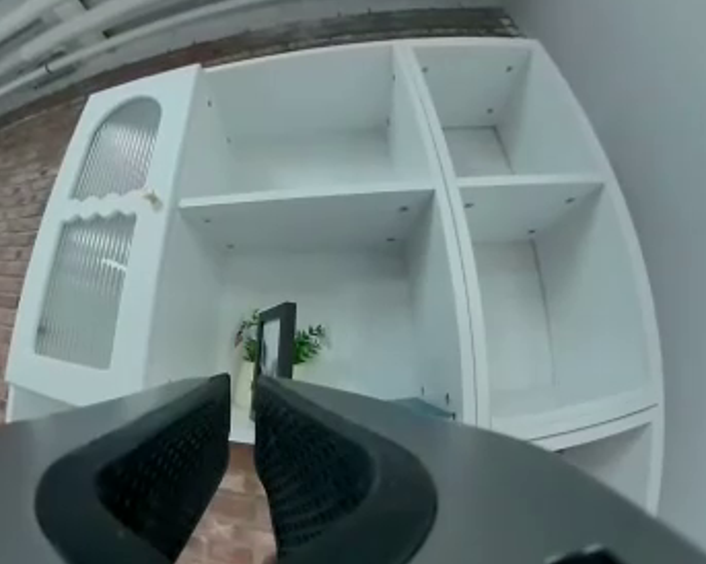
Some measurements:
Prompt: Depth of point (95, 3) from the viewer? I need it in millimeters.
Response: Point (95, 3) has a depth from the camera of 633 millimeters.

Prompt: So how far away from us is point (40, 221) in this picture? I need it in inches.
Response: Point (40, 221) appears at a camera distance of 28.3 inches.

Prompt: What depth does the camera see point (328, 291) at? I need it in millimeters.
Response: The camera is separated from point (328, 291) by 633 millimeters.

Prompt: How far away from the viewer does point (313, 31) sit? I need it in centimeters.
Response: The depth of point (313, 31) is 93.1 centimeters.

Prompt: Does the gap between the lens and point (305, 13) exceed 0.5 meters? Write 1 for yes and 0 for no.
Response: 1

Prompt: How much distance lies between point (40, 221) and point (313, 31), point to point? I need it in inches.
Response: The distance separating point (40, 221) and point (313, 31) is roughly 49.6 inches.

